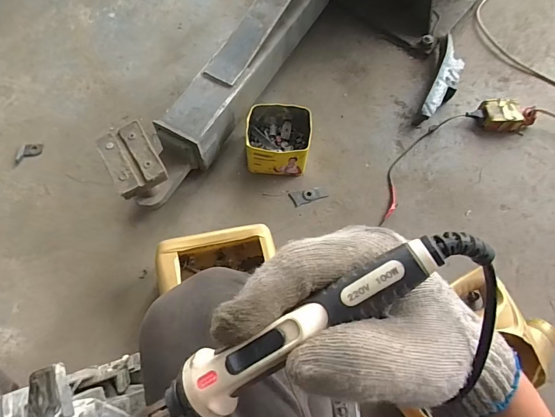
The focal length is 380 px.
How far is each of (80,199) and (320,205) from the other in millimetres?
501

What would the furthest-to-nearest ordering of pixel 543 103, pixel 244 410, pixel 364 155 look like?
pixel 543 103 → pixel 364 155 → pixel 244 410

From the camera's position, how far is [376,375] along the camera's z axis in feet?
0.459

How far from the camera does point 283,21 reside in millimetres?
856

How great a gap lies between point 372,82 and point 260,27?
32.4 centimetres

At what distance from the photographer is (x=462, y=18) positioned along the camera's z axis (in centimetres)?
107.7

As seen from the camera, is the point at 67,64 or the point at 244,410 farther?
the point at 67,64

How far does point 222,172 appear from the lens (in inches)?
33.21

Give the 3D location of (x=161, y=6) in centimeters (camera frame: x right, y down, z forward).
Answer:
(-31.8, -55.1, 105.0)

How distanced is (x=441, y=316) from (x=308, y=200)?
2.158ft

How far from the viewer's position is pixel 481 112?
3.034 feet

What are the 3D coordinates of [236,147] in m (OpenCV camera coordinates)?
(-0.091, -0.137, 0.858)

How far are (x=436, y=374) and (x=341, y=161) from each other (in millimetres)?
744

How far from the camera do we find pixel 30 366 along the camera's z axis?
66.3 centimetres

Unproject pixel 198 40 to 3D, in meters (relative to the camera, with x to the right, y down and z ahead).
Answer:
(-0.206, -0.437, 1.002)

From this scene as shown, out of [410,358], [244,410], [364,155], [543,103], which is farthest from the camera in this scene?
[543,103]

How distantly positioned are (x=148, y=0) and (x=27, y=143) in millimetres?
511

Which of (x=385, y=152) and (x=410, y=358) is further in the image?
(x=385, y=152)

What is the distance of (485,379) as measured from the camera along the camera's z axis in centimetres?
18.7

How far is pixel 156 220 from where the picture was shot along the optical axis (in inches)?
30.90

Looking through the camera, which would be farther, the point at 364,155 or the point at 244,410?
the point at 364,155

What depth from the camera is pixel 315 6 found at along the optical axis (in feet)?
3.065

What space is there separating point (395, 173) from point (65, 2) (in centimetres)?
97.1
